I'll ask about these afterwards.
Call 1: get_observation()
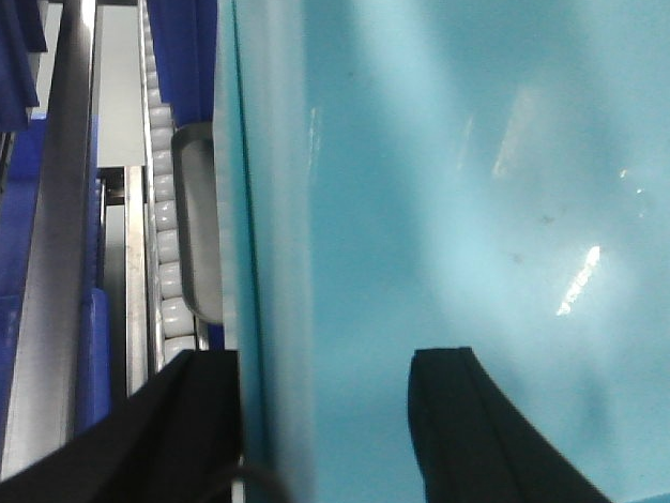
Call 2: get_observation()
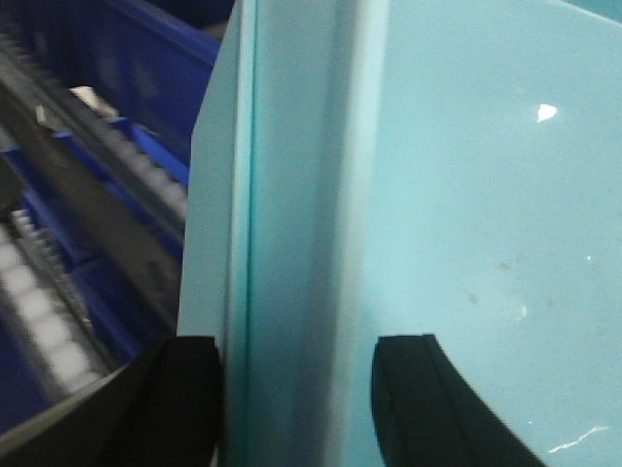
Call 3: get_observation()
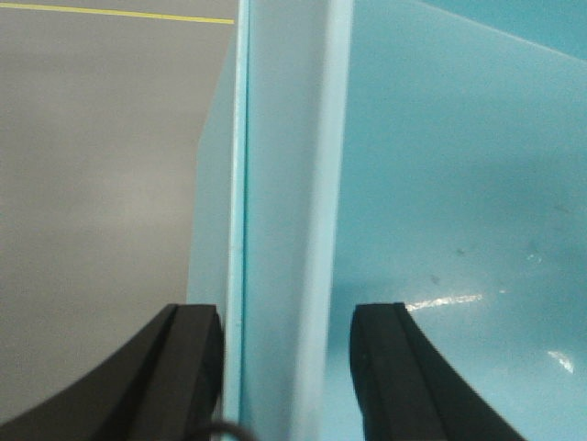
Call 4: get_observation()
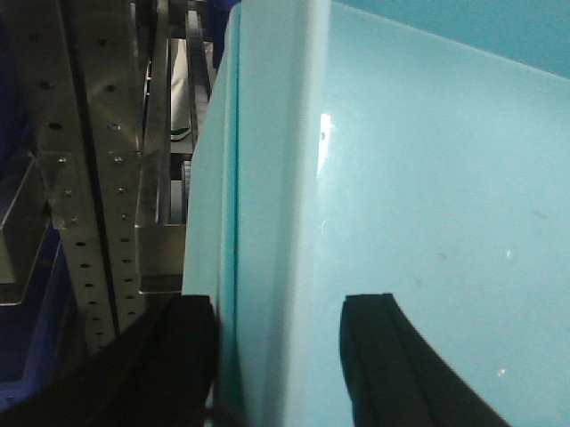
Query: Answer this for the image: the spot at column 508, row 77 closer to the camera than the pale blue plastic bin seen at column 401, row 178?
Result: no
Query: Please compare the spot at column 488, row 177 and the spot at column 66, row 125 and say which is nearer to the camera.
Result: Closer: the spot at column 488, row 177
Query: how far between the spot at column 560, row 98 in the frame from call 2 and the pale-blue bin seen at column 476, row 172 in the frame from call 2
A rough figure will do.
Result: 6cm or so.
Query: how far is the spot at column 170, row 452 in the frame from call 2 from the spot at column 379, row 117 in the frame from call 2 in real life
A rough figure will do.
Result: Best guess: 13cm.
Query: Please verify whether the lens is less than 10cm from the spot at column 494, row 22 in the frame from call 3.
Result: no
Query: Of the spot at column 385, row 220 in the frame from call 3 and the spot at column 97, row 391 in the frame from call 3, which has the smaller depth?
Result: The spot at column 97, row 391 in the frame from call 3 is closer.
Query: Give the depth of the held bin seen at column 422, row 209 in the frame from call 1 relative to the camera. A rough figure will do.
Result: 22cm, roughly.
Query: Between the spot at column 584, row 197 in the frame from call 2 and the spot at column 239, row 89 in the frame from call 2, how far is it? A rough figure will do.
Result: They're about 17cm apart.
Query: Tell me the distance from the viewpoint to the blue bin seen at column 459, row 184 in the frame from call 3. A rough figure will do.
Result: Its depth is about 22cm.
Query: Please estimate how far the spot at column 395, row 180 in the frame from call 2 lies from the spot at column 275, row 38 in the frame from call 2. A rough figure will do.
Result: Somewhere around 8cm.
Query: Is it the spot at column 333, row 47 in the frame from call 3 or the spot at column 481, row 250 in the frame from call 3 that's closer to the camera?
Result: The spot at column 333, row 47 in the frame from call 3, I think.
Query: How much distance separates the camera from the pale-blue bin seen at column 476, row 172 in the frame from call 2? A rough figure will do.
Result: Roughly 19cm.
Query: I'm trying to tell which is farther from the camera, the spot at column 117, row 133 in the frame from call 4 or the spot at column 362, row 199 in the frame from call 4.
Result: The spot at column 117, row 133 in the frame from call 4, by depth.
